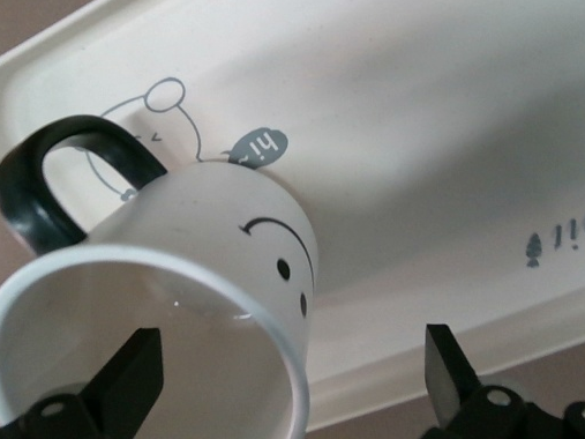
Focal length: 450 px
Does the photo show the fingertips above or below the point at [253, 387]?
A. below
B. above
B
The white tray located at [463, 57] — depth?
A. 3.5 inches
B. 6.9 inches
B
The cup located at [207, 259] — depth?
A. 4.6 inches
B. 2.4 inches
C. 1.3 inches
A
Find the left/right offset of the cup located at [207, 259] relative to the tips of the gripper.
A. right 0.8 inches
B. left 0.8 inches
B
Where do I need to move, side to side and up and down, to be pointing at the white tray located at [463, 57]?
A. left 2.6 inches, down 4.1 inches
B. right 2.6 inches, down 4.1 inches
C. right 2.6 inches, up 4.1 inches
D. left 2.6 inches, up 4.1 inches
C
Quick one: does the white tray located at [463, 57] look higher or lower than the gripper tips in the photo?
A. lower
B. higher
B
